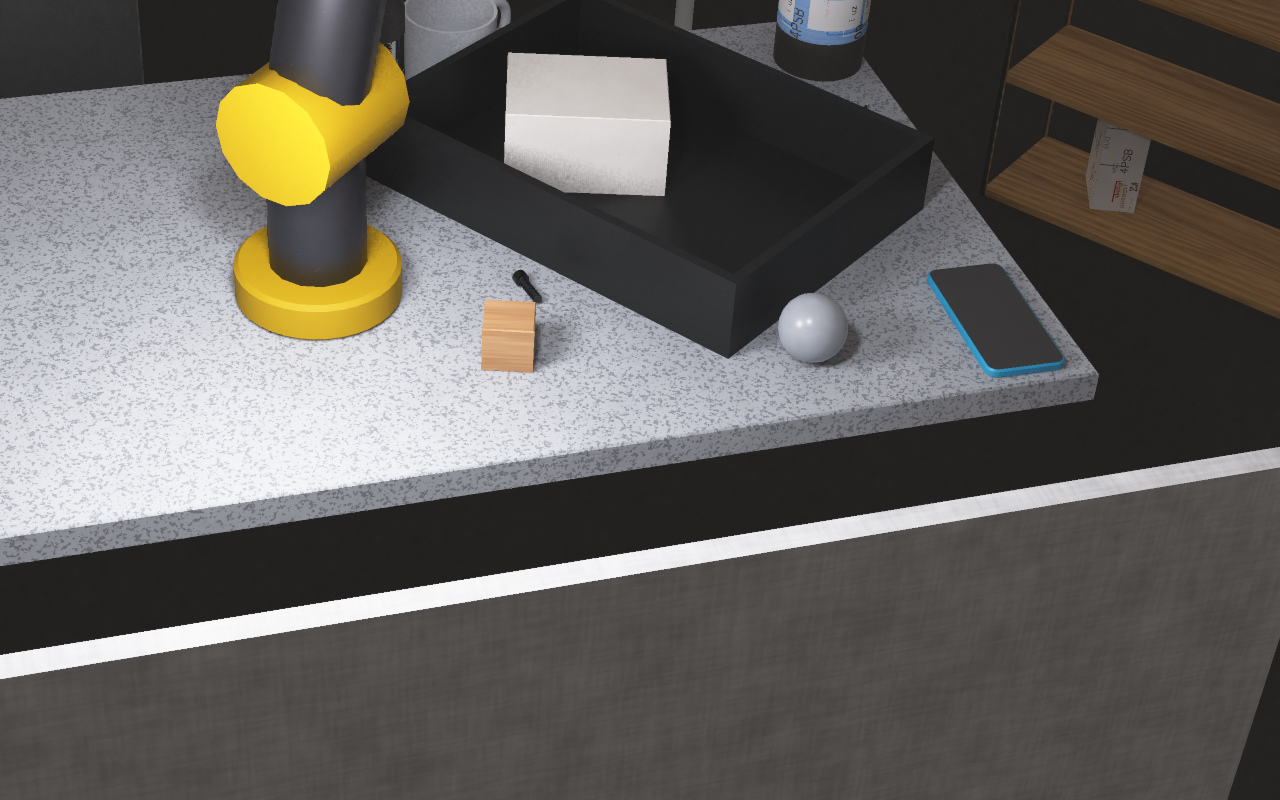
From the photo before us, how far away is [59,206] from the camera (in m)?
1.996

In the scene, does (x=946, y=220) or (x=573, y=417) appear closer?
(x=573, y=417)

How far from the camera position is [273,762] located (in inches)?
57.85

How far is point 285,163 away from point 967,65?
2228 millimetres

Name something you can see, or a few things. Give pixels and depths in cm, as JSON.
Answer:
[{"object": "ball", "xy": [813, 327], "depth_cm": 185.0}, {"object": "box", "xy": [589, 122], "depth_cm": 201.3}]

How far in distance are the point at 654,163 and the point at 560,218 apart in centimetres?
14.7

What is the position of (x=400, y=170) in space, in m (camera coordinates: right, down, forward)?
(-0.210, -0.201, 2.031)

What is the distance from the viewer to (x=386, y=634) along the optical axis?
56.31 inches

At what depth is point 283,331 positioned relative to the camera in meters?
1.864

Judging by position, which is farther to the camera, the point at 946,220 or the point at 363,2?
the point at 946,220

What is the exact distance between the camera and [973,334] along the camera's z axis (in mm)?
1920

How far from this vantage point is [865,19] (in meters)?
2.230

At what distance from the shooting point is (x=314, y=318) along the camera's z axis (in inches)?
72.91

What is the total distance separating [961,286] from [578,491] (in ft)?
3.353

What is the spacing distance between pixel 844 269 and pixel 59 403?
66.8 centimetres

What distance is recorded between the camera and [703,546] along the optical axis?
1.488 meters

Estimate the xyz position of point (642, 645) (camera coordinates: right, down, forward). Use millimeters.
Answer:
(2, 160, 1506)

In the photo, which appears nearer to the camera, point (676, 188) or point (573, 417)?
point (573, 417)
